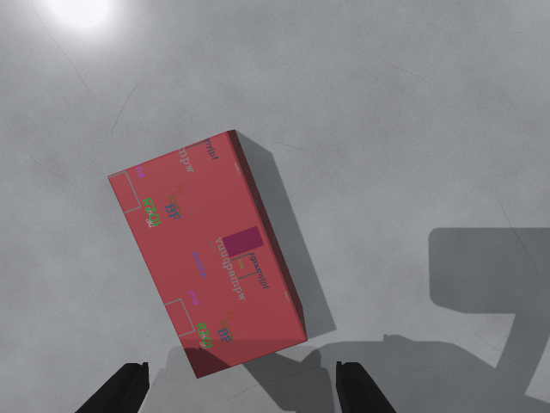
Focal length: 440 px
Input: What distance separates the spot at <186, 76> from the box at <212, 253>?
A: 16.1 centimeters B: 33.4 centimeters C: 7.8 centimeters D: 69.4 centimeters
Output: C
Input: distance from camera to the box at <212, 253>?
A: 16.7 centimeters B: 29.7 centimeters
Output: A
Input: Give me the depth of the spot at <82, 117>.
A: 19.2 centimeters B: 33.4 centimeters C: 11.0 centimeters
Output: A
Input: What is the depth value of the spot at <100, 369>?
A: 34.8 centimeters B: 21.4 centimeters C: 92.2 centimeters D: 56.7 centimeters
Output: B
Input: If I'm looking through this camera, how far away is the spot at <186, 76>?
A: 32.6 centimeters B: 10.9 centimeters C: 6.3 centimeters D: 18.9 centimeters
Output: D
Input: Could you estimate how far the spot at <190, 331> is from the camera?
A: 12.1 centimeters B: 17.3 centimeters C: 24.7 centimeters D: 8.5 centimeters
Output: B
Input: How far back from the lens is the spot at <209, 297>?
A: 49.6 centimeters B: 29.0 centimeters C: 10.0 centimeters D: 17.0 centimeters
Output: D
